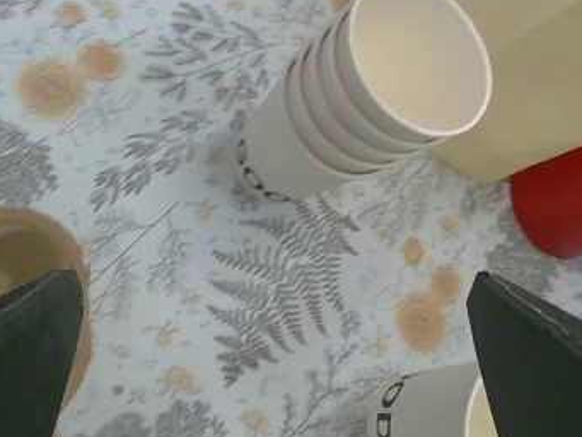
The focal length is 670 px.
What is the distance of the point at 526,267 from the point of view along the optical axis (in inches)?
22.81

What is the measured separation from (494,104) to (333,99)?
0.622 feet

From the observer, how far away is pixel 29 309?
12.1 centimetres

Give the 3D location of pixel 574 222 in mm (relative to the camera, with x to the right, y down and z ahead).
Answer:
(230, 3, 546)

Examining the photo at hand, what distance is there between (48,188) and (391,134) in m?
0.218

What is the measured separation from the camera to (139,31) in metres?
0.469

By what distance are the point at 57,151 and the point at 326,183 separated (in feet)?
0.566

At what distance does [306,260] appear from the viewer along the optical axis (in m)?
0.485

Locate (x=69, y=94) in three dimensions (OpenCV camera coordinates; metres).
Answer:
(-0.145, -0.081, 0.435)

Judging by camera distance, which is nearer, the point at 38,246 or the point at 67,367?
the point at 67,367

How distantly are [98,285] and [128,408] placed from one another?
7.7 centimetres

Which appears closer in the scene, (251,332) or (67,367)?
(67,367)

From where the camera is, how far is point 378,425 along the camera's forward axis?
0.420m

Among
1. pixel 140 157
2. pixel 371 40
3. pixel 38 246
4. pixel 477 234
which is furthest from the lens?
pixel 477 234

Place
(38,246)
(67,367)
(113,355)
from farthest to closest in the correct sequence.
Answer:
(113,355)
(38,246)
(67,367)

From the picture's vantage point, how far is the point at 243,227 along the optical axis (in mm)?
468

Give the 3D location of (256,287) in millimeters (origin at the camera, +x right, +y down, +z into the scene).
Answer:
(-24, 47, 462)

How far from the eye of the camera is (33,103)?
423 millimetres

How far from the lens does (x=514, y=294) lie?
128mm

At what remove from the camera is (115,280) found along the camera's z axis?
419 millimetres

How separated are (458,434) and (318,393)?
0.147m

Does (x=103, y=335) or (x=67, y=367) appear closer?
(x=67, y=367)

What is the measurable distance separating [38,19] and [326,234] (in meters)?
0.249
